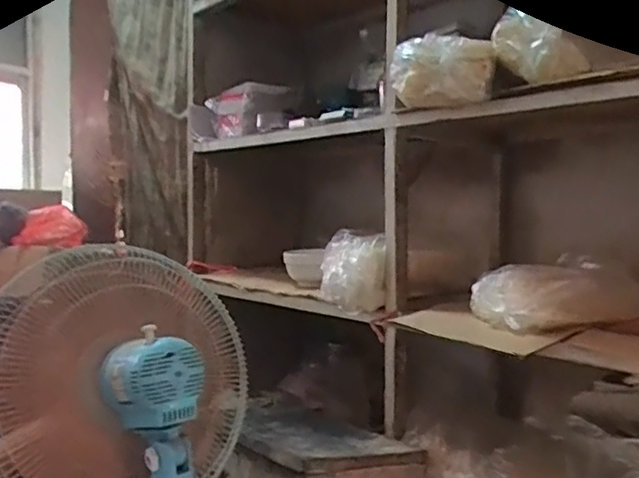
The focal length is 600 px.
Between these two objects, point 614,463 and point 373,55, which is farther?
point 373,55

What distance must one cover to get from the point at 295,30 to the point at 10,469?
127.7cm

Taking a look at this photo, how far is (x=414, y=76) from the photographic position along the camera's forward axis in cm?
95.8

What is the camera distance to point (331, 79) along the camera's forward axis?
1769mm

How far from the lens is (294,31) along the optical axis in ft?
5.547

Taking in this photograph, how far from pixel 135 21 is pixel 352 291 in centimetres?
190.1

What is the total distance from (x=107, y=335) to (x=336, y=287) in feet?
1.422

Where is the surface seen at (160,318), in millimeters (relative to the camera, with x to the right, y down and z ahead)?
(-262, 132, 986)

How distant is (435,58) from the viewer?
928 millimetres

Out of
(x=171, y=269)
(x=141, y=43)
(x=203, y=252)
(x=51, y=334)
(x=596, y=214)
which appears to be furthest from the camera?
(x=141, y=43)

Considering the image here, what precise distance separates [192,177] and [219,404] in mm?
908

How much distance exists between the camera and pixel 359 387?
64.43 inches

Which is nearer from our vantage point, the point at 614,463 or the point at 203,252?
the point at 614,463

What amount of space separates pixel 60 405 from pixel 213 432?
263mm

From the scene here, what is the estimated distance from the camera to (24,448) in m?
1.079

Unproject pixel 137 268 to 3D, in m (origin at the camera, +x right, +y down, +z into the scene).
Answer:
(-0.291, 0.048, 0.955)

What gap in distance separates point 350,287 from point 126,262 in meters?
0.431

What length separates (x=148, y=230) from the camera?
237.7 cm

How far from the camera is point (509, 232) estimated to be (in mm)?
1431

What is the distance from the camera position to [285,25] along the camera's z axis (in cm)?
167.3

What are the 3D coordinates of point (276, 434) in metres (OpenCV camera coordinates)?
(-0.080, 0.368, 1.121)

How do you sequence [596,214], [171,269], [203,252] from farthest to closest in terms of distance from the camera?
[203,252]
[596,214]
[171,269]

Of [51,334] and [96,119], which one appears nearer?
[51,334]
